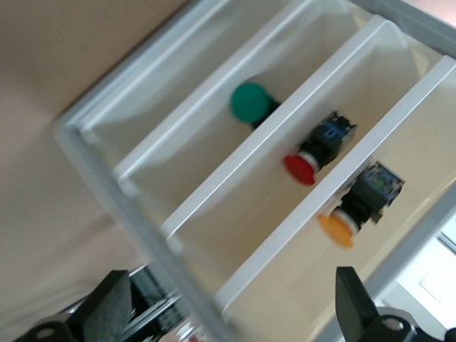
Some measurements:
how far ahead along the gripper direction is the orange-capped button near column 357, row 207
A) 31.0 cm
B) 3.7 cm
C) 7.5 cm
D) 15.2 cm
D)
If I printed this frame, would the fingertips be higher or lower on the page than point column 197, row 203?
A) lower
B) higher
A)
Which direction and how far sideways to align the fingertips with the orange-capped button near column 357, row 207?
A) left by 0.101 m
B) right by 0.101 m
B)
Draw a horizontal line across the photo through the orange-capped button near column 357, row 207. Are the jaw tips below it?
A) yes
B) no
A)
